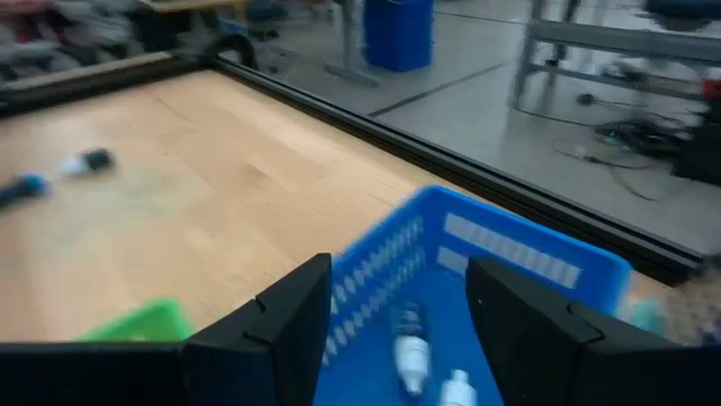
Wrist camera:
The camera is separated from the spot at pixel [187, 282] by 25 centimeters.
Checking the spot at pixel [28, 20] against the spot at pixel [80, 287], the farther from the camera turns out to be the spot at pixel [28, 20].
In this image, the depth of the spot at pixel [475, 77] is roughly 306 centimeters.
From the spot at pixel [259, 272] to the spot at pixel [187, 282] it is 5 centimeters.
The distance between the lens and the spot at pixel [21, 32] is 163 centimeters.
Seen from the camera, the spot at pixel [259, 272] lies further off than the spot at pixel [344, 345] by about 5 centimeters.
The 3D distance between the spot at pixel [475, 77] and the spot at pixel [21, 32] comes to 288 centimeters.
